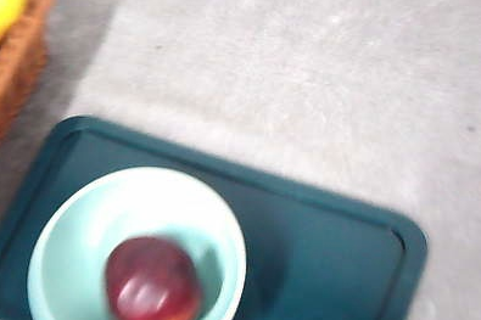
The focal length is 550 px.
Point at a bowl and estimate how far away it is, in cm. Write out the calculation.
Location: (144, 200)
Opposite edges: (41, 233), (234, 314)
Size in the image = sqrt((234 - 41)**2 + (314 - 233)**2) = 209 px
Physical size ~ 12.2 cm
Distance = focal length * physical size / size in the image = 550 * 12.2 / 209 = 32.1 cm
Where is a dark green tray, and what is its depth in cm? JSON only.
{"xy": [335, 263], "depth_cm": 33.9}
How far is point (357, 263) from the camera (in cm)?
33.6
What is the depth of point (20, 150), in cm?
41.0
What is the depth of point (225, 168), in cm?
37.1
